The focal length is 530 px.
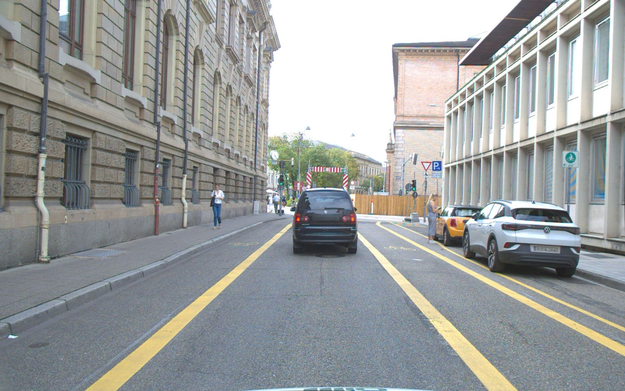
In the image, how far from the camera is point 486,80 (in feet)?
98.5

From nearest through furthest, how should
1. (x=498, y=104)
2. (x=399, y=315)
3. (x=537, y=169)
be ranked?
(x=399, y=315) < (x=537, y=169) < (x=498, y=104)

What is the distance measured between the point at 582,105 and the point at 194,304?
52.4 feet

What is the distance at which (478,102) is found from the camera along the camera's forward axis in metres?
31.9

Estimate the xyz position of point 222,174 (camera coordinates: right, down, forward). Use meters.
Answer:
(-5.20, -0.93, 28.75)

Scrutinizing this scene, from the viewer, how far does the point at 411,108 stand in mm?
59599

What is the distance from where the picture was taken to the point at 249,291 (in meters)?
8.70

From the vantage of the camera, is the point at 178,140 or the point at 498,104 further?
the point at 498,104

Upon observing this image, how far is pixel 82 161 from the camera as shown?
12.7 m

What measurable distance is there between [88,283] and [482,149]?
25.5 meters

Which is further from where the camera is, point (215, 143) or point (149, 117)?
point (215, 143)

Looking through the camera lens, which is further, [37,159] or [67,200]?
[67,200]

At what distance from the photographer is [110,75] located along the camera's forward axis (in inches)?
538

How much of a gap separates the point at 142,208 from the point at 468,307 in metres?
11.2

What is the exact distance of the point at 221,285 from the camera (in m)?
9.32

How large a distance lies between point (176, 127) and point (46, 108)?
985 cm

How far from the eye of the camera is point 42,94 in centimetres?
999

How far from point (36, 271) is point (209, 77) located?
17.3m

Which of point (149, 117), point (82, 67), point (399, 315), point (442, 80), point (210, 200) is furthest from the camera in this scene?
point (442, 80)

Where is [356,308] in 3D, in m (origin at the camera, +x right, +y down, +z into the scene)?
(0.55, 1.56, 7.45)

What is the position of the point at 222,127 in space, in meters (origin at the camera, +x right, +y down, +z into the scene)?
(-5.21, -3.36, 28.75)

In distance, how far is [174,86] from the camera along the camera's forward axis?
20.0 m

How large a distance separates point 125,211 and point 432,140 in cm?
4856
